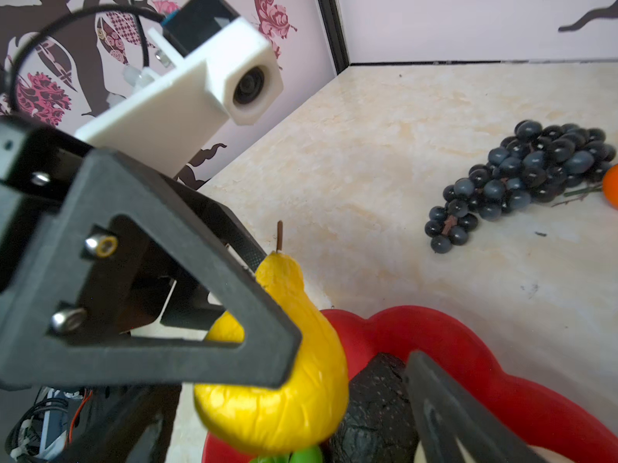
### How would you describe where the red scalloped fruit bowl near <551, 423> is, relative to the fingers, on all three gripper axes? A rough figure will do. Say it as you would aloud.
Right by fourteen centimetres, down by seven centimetres, forward by two centimetres.

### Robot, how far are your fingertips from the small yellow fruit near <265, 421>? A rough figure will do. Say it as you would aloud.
Two centimetres.

